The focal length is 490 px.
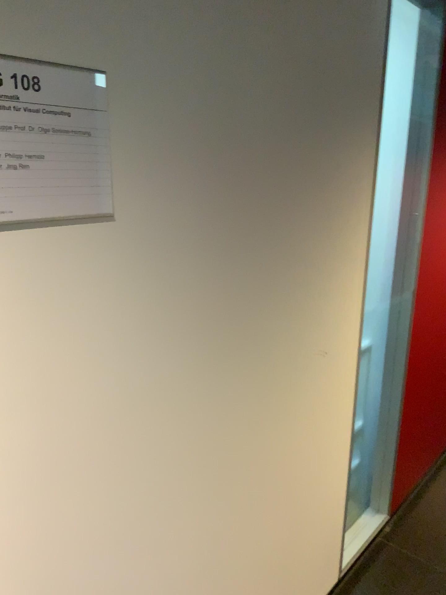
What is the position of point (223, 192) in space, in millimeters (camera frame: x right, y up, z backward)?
(2, 198, -997)

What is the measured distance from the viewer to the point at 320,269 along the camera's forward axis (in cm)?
137

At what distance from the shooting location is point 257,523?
52.4 inches

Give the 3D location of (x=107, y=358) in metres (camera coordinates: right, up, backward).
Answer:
(-0.20, -0.11, -0.85)

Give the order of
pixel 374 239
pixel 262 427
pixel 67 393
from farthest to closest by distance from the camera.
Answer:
pixel 374 239 → pixel 262 427 → pixel 67 393

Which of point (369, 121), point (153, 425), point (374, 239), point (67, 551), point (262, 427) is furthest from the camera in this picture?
point (374, 239)

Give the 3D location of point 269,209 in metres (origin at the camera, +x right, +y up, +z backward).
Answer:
(0.11, 0.19, -1.13)

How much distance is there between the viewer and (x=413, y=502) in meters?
2.42

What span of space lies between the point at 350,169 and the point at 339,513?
3.88 feet

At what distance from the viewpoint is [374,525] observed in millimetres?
2174

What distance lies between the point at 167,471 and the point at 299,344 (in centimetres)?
50

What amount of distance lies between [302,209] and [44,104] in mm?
712

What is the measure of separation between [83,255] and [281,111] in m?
0.59

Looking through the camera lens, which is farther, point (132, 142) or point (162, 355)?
point (162, 355)

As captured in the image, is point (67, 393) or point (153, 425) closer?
point (67, 393)

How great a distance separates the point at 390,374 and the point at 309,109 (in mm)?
1293

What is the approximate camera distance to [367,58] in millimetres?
1315

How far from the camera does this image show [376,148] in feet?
4.89

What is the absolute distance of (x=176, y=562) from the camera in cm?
109

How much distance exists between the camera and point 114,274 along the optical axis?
826 mm

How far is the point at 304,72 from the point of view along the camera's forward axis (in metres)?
1.15

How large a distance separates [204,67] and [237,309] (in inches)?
19.5

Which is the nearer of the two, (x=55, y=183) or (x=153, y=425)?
(x=55, y=183)
